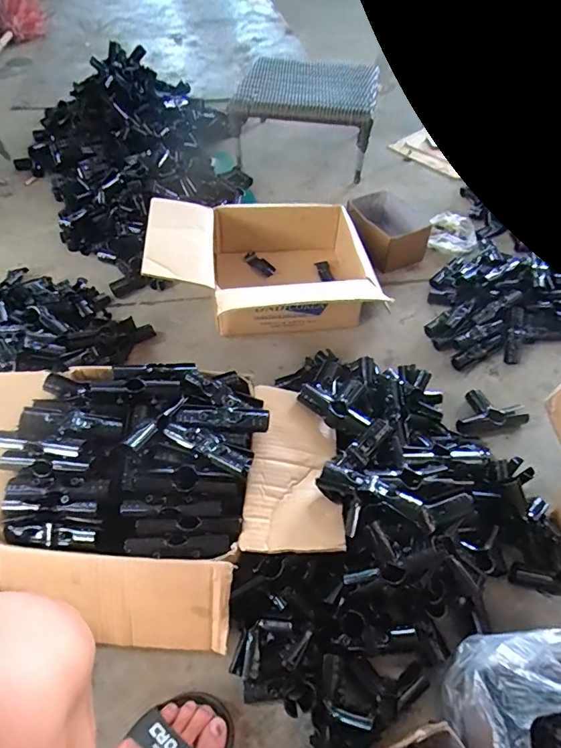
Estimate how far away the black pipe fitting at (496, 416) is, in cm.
87.1
